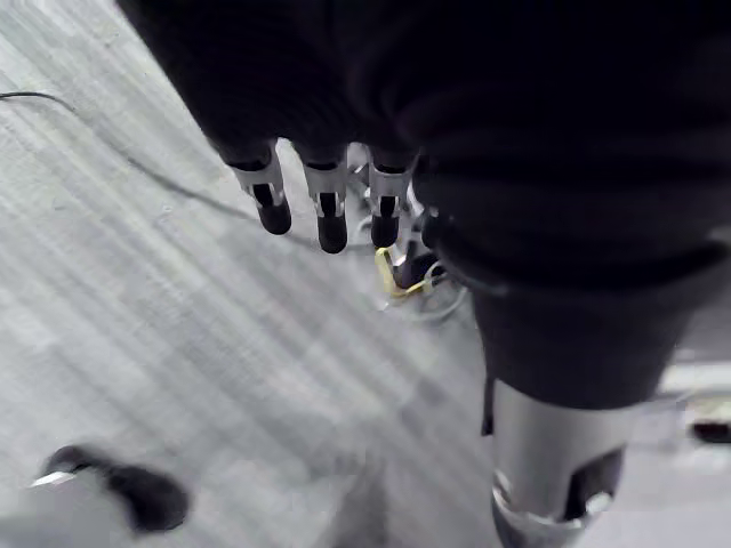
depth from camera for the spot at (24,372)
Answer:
45.2 cm.
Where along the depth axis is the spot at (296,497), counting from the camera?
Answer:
53.9 cm.
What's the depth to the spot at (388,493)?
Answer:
58.7 cm.
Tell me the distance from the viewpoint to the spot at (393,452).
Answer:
60.1 cm.
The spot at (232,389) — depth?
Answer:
53.7 cm.
